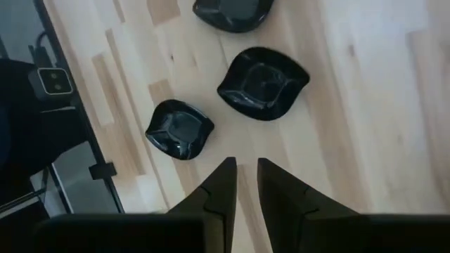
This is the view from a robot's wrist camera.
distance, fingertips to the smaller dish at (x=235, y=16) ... 223 mm
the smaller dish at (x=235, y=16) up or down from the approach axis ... Up
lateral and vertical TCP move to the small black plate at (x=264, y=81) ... Right 36 mm, up 11 mm
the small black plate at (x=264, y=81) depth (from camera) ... 270 mm
